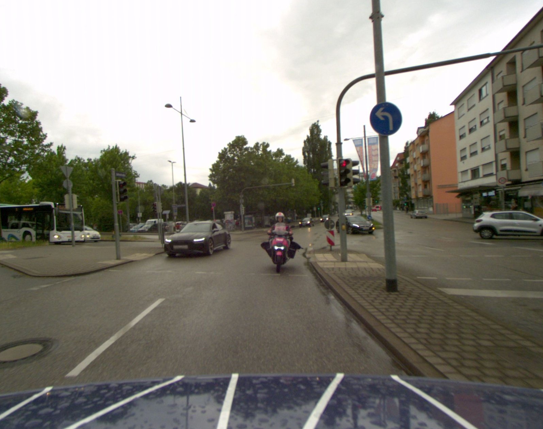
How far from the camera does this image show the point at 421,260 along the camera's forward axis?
36.8 feet

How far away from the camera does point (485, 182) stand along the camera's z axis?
129ft

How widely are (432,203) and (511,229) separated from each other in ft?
173

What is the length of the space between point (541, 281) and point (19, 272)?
46.3ft

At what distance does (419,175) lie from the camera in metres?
71.7

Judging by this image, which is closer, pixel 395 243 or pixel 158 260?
pixel 158 260

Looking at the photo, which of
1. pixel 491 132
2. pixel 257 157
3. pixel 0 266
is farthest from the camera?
pixel 257 157

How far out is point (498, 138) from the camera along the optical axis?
116 feet

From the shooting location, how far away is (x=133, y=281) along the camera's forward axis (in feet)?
27.1

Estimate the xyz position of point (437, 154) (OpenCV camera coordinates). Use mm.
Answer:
(30742, -11353, 63432)

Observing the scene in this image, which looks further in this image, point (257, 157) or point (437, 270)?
point (257, 157)

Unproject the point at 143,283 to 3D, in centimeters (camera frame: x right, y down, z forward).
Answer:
(-341, 182, 779)

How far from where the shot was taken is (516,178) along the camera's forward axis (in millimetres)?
30918

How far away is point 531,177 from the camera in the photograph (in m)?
29.7

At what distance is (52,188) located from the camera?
26.3 meters

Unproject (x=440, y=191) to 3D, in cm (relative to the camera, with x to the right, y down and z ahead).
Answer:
(3145, -426, 6347)

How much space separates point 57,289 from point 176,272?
321 centimetres

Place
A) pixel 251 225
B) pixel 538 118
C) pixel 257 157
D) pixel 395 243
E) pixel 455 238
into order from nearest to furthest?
pixel 395 243, pixel 455 238, pixel 538 118, pixel 257 157, pixel 251 225

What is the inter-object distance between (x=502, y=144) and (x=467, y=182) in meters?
14.3

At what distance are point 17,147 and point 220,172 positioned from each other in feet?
105

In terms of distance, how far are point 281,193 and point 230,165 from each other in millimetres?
12875

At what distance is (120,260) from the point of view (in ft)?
37.7

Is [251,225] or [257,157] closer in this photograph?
[257,157]
